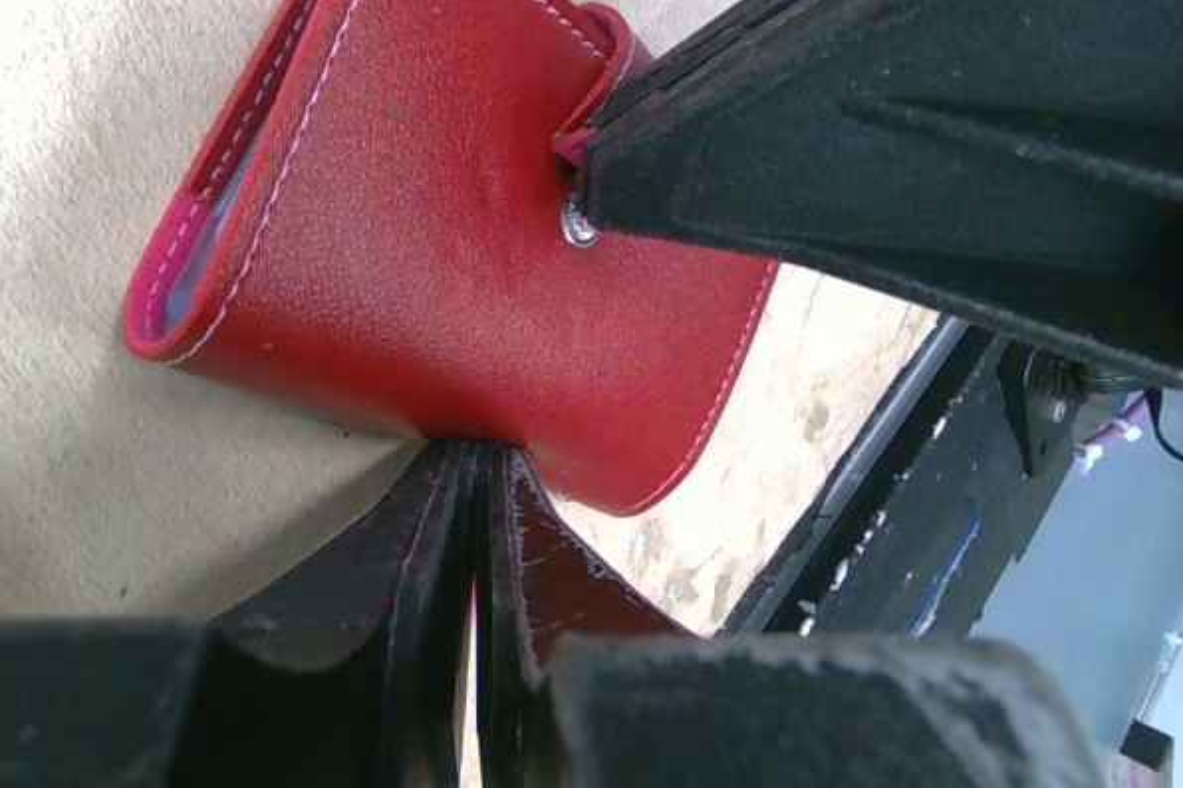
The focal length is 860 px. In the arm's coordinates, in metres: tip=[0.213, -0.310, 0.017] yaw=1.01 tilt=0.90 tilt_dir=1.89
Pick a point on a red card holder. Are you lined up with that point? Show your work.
Red card holder: at (370, 282)
Where the gripper would land if lowered straight down: (442, 440)
Error right in the image ≈ -0.029 m
Error up in the image ≈ 0.035 m
Image right, in the arm's axes = (cos(yaw), sin(yaw)) = (cos(1.01), sin(1.01)) = (0.532, 0.847)
Image up, in the arm's axes = (-sin(yaw), cos(yaw)) = (-0.847, 0.532)
Move = error right × image right + error up × image up = -0.029 × (0.532, 0.847) + 0.035 × (-0.847, 0.532) = (-0.045, -0.006) m
New position = tip + move = (0.213, -0.310) + (-0.045, -0.006) = (0.168, -0.316) m
Distance to move = √((-0.045)² + (-0.006)²) = 0.045 m
Lined up (within 0.02 m)? 0.045 ≥ 0.02, so no
